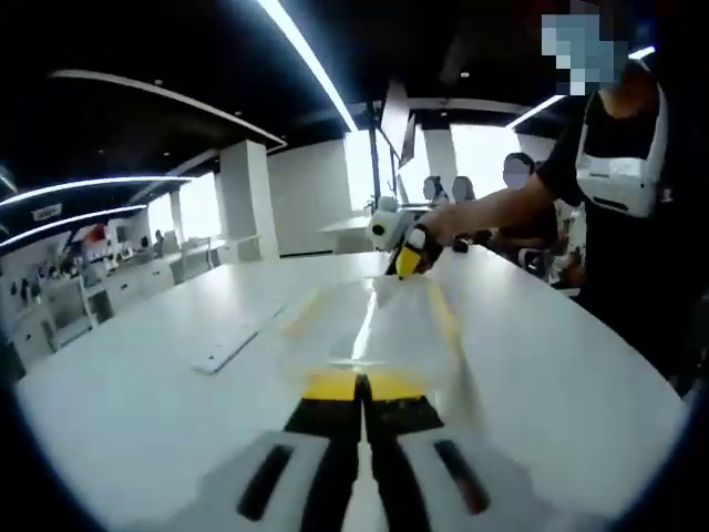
Question: What depth would a depth sensor at the camera report for the spot at [475, 298]? (Unit: metres) Reply in plain English.
Answer: The spot at [475, 298] sits about 0.39 meters away.

Question: From where this photo was taken, how far away is the spot at [199, 273]? (Unit: metres) Reply in plain English.
Answer: Close to 2.22 meters.

Question: Of the spot at [297, 418] and the spot at [182, 174], which sits deeper in the scene? Reply in plain English.
Answer: the spot at [182, 174]

Question: Determine whether the spot at [481, 354] or the spot at [304, 172] is closer to the camera. Reply in plain English.
Answer: The spot at [481, 354] sits closer.

Question: What's the depth of the spot at [319, 221] in this frame? (Unit: metres) Reply in plain English.
Answer: It's roughly 5.24 meters from the lens.

